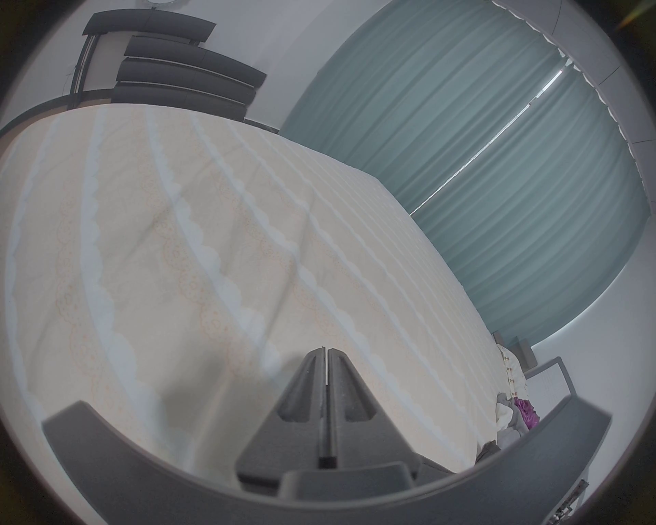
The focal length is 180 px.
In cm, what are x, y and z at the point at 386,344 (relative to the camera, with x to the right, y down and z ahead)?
(6.7, 9.1, 18.4)

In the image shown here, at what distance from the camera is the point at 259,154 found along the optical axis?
26.1 cm

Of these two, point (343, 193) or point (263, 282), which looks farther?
point (343, 193)

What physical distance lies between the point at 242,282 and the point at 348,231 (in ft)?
0.667

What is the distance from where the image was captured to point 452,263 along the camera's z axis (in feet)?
3.961

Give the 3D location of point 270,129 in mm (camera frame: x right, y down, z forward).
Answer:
(-649, -1529, 1677)

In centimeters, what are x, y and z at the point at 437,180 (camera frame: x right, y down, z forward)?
(81.5, -60.8, 111.5)

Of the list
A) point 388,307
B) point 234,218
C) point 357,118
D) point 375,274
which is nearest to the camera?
point 234,218

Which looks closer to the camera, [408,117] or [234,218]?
[234,218]

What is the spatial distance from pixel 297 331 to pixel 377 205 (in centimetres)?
53.6

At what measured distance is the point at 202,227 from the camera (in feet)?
0.411

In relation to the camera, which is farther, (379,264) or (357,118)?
(357,118)

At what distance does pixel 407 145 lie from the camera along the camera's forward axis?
114.9 cm

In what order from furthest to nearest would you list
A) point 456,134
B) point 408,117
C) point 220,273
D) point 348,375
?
point 408,117 → point 456,134 → point 220,273 → point 348,375

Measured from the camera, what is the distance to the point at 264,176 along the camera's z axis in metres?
0.230

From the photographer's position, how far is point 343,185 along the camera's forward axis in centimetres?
44.8

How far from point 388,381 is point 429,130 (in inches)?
62.48

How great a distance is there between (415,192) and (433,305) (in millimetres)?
1160

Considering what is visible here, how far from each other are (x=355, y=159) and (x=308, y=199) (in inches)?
55.54

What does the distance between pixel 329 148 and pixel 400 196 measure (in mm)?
820

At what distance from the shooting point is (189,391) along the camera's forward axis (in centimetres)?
6.4

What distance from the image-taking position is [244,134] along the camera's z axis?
0.278 m

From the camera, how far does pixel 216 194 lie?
6.09 inches
